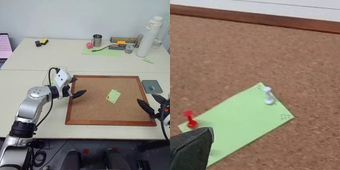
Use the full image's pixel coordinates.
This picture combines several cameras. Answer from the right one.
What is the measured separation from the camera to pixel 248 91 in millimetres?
269

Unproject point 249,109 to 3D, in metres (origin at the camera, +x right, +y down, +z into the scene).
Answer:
(-0.004, 0.019, 0.253)

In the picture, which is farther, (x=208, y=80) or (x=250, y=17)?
(x=250, y=17)

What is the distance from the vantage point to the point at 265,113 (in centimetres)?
24.7

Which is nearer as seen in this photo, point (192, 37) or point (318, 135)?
point (318, 135)

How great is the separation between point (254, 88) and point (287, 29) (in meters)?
0.088

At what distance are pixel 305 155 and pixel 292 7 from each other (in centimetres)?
21.9

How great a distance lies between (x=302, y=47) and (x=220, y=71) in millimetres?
79

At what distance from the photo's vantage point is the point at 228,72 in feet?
0.966

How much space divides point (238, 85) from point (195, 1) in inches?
7.85

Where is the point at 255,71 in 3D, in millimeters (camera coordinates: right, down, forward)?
(1, -12, 288)

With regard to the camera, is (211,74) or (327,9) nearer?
(211,74)

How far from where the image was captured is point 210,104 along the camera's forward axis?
267mm

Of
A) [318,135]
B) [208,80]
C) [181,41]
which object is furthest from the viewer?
[181,41]

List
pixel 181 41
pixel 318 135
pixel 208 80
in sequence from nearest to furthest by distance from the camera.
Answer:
pixel 318 135 < pixel 208 80 < pixel 181 41

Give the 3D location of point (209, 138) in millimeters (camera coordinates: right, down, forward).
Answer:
(-14, 17, 103)

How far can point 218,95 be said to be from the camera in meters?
0.274

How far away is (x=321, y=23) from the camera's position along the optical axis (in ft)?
1.058

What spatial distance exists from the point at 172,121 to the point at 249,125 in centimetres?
6.3

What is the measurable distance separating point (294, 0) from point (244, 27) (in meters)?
0.085

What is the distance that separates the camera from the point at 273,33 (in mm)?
327

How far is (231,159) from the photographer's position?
0.221 m

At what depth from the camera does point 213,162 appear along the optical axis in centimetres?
22.2
